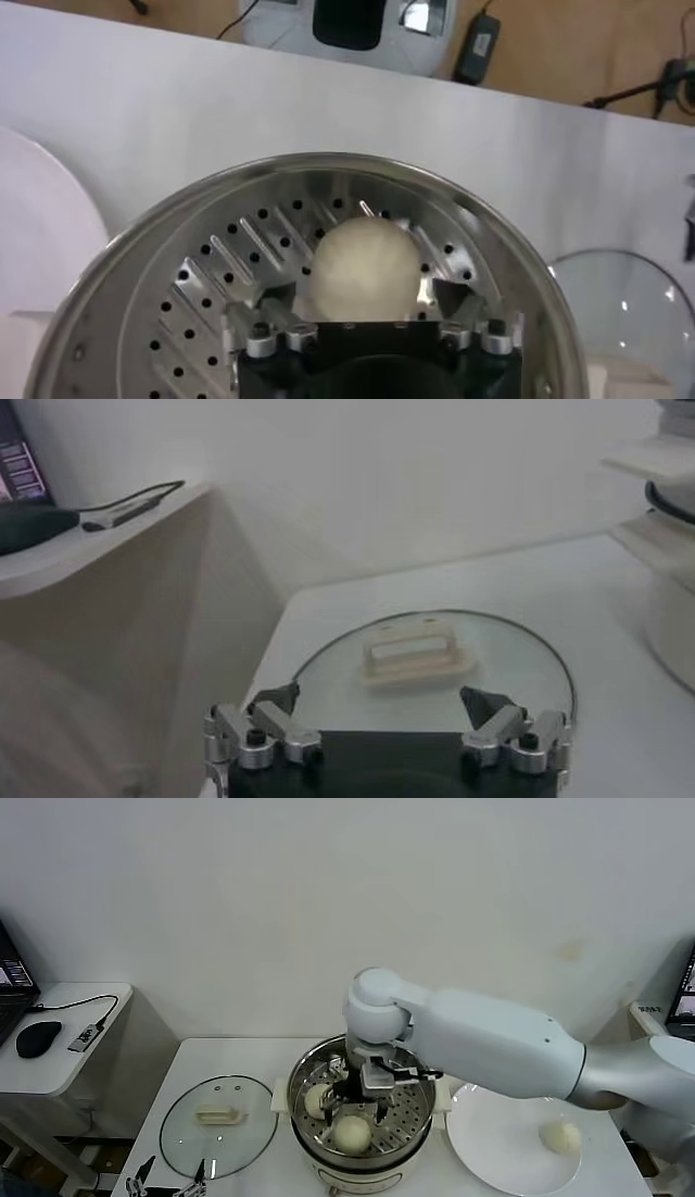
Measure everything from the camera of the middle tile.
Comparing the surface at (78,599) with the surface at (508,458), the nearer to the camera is the surface at (508,458).
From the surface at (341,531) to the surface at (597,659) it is 38.5 cm.
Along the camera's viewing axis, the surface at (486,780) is 13.7 cm out.
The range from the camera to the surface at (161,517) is 48.4 cm.
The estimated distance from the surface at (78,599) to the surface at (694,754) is 83.1 cm.
